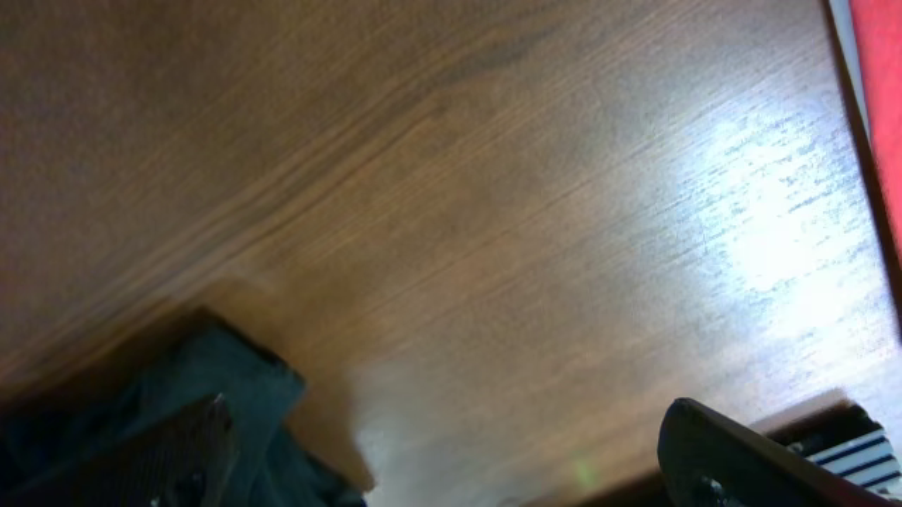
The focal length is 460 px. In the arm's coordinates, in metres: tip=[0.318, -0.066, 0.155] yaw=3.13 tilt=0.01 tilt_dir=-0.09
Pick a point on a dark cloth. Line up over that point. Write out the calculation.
Dark cloth: at (214, 365)
Going straight down, the gripper lands at: (450, 188)
Offset right in the picture: about -0.147 m
Offset up in the picture: about -0.112 m
Picture right, in the arm's axes = (cos(yaw), sin(yaw)) = (cos(3.13), sin(3.13)) = (-1.000, 0.012)
Picture up, in the arm's axes = (-sin(yaw), cos(yaw)) = (-0.012, -1.000)
Move = offset right * picture right + offset up * picture up = -0.147 * (-1.000, 0.012) + (-0.112) * (-0.012, -1.000) = (0.148, 0.110) m
Target = tip + move = (0.318, -0.066) + (0.148, 0.110) = (0.466, 0.044) m
Distance to move = sqrt(0.148^2 + 0.110^2) = 0.184 m
Lined up to begin with (within 0.02 m)? 0.184 >= 0.02, so no
